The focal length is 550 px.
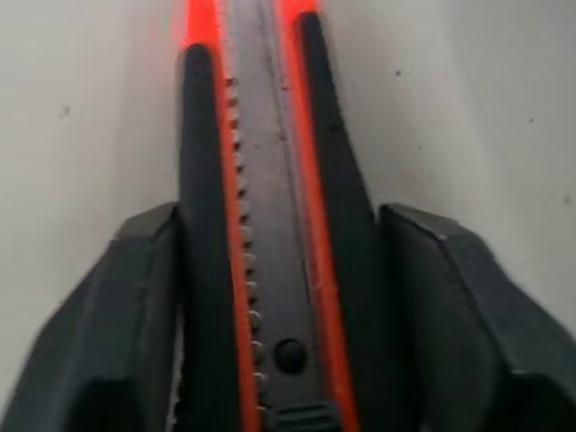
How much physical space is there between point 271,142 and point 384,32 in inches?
1.55

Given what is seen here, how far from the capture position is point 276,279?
0.282ft

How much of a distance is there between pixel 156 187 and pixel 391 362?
50 mm

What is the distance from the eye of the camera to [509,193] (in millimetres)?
106

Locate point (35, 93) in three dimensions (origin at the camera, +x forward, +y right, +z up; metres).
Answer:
(0.107, -0.052, 0.025)

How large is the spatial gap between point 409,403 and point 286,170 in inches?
1.66

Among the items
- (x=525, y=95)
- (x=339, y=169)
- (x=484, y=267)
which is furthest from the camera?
(x=525, y=95)

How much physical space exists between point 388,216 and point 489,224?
2.0 centimetres

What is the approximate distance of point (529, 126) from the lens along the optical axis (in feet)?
0.371

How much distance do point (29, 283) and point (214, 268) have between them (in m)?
0.035

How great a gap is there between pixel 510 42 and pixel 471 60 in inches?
0.42

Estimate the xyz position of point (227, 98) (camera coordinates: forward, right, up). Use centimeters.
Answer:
(10.3, -1.2, 2.3)

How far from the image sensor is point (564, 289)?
0.098 metres

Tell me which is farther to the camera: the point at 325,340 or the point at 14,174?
the point at 14,174

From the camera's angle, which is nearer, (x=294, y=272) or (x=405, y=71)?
(x=294, y=272)

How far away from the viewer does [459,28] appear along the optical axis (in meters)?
0.121

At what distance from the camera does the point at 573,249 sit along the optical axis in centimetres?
10.3

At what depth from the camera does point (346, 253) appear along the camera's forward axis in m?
0.086

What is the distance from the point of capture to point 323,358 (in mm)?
80

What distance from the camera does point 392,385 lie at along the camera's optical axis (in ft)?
0.258

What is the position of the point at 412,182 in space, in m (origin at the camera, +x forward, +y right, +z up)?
(0.102, 0.022, 0.006)

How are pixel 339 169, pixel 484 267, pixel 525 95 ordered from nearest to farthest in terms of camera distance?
pixel 484 267 < pixel 339 169 < pixel 525 95
